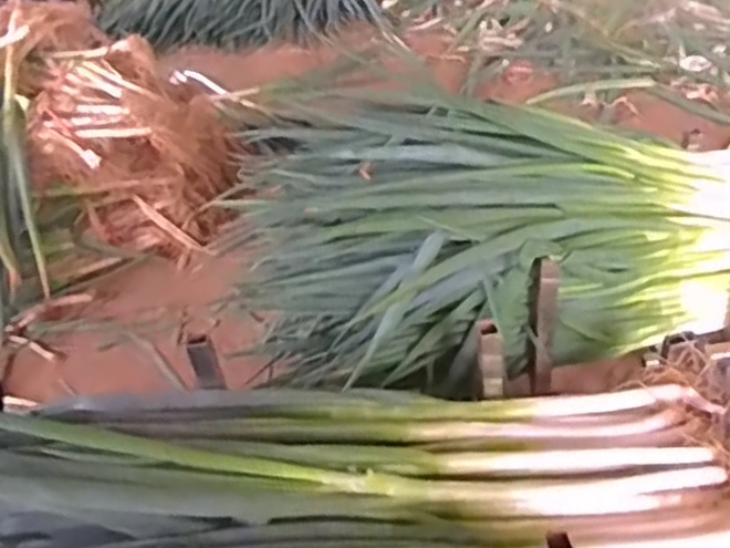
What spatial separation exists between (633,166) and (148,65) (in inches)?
44.68

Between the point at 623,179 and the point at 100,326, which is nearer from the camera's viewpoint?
the point at 623,179

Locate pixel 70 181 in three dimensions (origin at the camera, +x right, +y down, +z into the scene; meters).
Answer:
(-0.613, -0.198, 1.616)

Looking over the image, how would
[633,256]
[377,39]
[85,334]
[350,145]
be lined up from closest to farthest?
[633,256] → [350,145] → [85,334] → [377,39]

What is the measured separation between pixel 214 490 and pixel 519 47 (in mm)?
1848

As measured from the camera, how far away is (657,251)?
949mm

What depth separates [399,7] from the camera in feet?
8.27

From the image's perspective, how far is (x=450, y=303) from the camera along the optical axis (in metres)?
0.95

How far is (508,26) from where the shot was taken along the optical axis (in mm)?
2330

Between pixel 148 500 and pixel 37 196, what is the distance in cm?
104.9

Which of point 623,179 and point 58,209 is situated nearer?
point 623,179

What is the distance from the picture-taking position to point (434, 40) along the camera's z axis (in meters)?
2.35

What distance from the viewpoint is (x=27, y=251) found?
1572 mm

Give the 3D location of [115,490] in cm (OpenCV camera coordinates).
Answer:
(-22.9, 19.9, 73.2)

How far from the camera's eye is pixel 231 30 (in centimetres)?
242.8

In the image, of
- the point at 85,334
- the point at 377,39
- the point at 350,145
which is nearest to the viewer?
the point at 350,145

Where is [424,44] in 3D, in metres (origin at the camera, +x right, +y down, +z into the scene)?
(0.189, -0.722, 2.315)

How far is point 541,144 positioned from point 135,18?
6.371 ft

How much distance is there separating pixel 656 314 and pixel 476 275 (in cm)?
29.9

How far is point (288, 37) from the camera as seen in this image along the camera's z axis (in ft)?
7.98

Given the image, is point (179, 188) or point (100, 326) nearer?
point (100, 326)

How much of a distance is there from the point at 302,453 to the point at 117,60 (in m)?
1.18

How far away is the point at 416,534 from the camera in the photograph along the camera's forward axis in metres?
0.74
